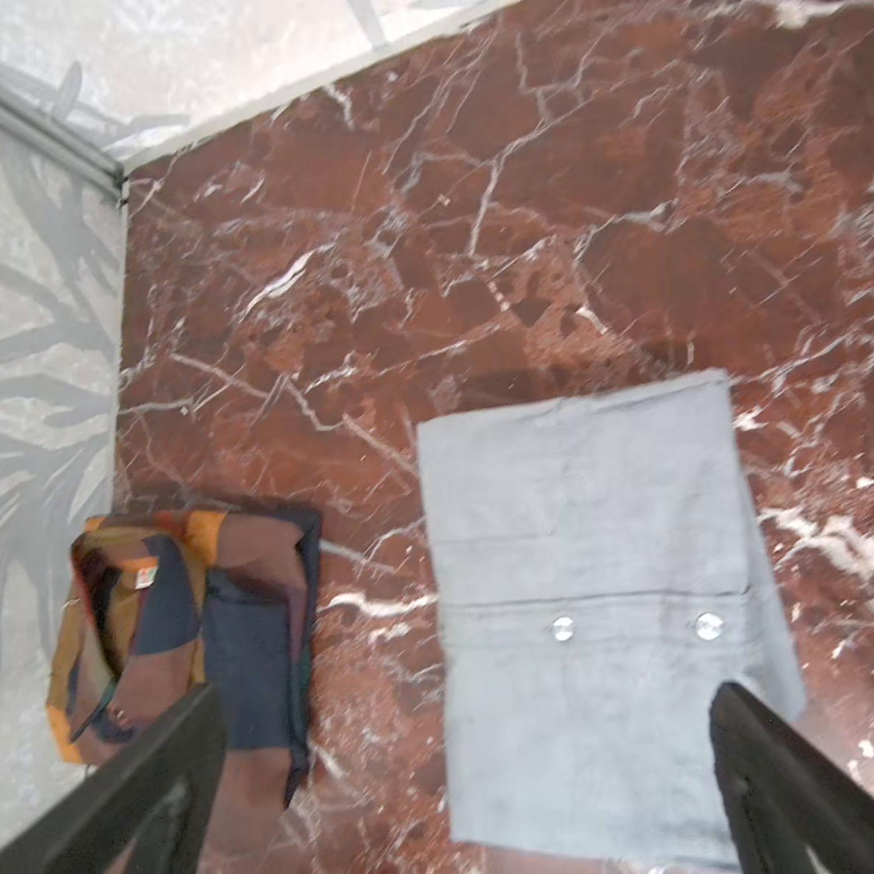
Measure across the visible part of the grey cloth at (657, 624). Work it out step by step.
Physical size ≈ 21.3 cm
Edges: (441, 643), (783, 613)
Size in pixels = √((783 - 441)² + (643 - 613)²) = 343 px
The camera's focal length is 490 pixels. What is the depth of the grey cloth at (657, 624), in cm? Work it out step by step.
Distance = focal length · physical size / size in pixels = 490 · 21.3 / 343 = 30.4 cm
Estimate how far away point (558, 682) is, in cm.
30.3
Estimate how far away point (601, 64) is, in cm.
39.5
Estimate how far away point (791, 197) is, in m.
0.334
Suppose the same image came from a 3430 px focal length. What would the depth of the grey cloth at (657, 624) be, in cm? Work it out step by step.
Distance = focal length · physical size / size in pixels = 3430 · 21.3 / 343 = 213.0 cm
